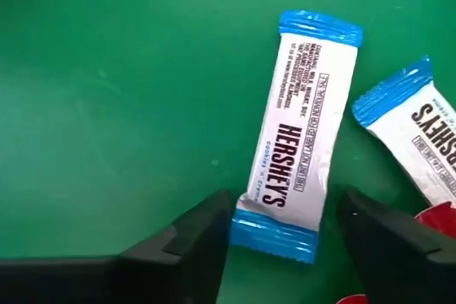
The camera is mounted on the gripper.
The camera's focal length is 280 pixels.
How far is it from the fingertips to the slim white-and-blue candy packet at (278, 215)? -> about 8 mm
